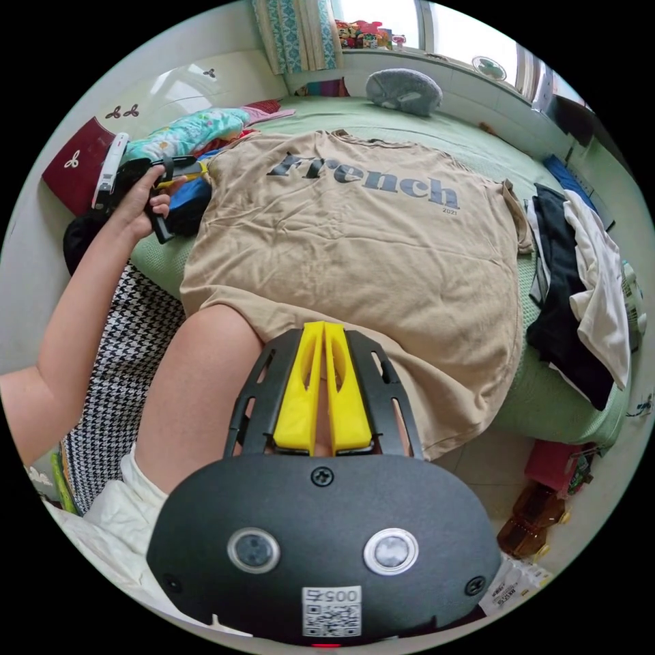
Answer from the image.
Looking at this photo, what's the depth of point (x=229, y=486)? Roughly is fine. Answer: 4cm.
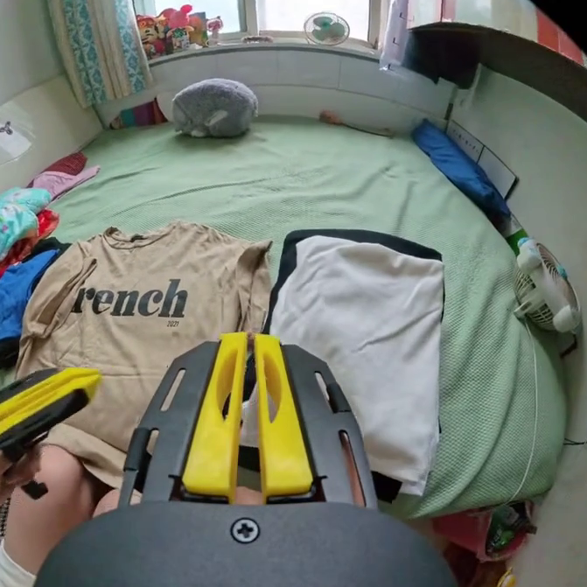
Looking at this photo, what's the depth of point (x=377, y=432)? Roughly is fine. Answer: 24cm.
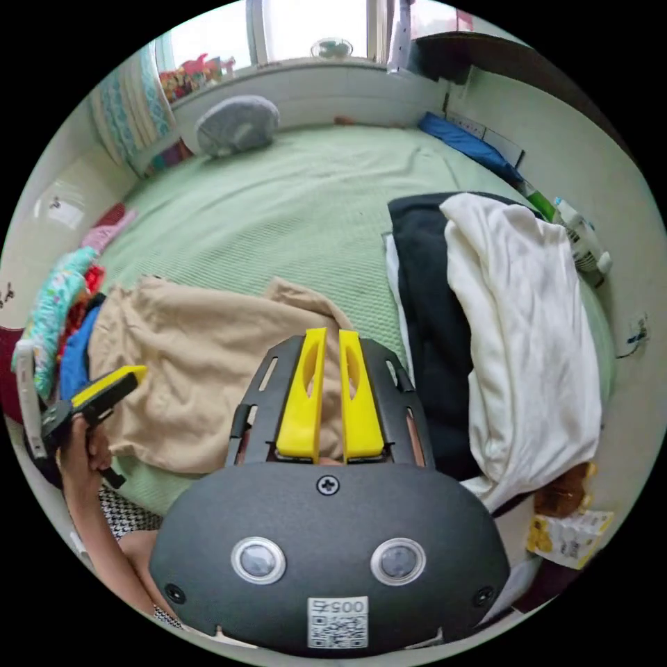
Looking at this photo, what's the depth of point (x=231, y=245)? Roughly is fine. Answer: 31cm.
